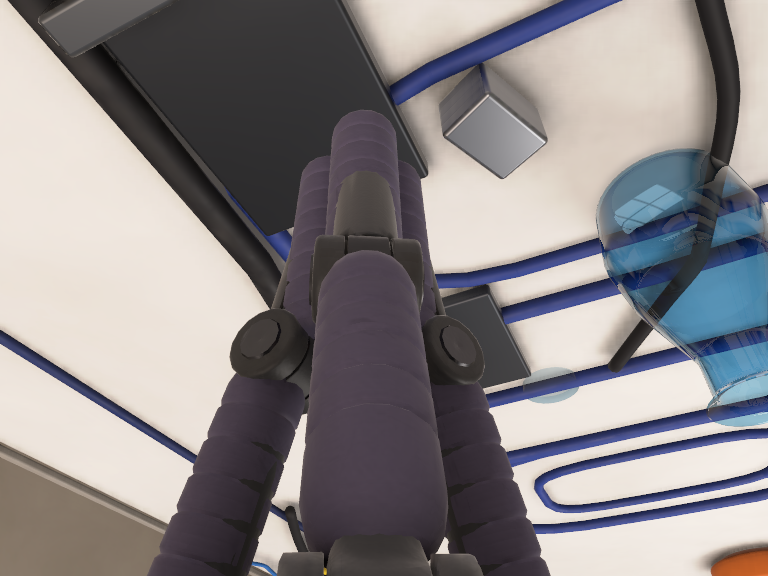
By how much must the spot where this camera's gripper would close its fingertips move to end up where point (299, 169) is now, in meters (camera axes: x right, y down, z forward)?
(-0.047, -0.052, 0.234)

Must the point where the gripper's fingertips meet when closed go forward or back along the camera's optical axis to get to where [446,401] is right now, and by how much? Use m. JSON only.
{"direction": "back", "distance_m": 0.029}

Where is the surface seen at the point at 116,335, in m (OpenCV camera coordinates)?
(-0.228, 0.040, 0.507)

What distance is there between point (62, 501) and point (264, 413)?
8.296 ft

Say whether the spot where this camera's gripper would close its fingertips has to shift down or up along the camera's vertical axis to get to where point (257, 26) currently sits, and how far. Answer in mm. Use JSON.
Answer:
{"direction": "up", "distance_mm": 110}

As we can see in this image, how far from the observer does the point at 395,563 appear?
0.152 feet

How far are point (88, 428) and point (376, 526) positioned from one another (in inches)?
26.21

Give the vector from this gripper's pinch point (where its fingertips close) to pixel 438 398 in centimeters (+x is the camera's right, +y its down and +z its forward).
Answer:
(1.4, 3.9, -2.9)

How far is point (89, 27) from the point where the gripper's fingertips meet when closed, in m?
0.193

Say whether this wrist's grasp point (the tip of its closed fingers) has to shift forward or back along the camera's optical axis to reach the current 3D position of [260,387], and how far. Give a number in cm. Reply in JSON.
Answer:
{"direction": "back", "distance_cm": 3.1}

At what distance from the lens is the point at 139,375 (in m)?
0.553

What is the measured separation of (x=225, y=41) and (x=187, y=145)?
8.4cm

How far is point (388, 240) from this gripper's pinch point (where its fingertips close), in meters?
0.043

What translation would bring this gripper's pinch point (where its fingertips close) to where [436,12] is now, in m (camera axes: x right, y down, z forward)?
(0.032, -0.122, 0.179)

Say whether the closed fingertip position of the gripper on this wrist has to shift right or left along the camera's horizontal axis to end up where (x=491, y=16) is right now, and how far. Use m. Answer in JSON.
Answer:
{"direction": "right", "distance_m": 0.061}

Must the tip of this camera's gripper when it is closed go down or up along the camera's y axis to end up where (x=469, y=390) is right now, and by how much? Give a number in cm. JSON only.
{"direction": "down", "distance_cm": 3.8}

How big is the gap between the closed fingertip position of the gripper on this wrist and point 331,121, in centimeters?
22.3

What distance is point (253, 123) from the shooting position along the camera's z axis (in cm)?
33.9

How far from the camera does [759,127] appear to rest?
36.4 cm

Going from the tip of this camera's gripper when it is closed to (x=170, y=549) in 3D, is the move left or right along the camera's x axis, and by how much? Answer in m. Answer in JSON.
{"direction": "left", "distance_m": 0.026}
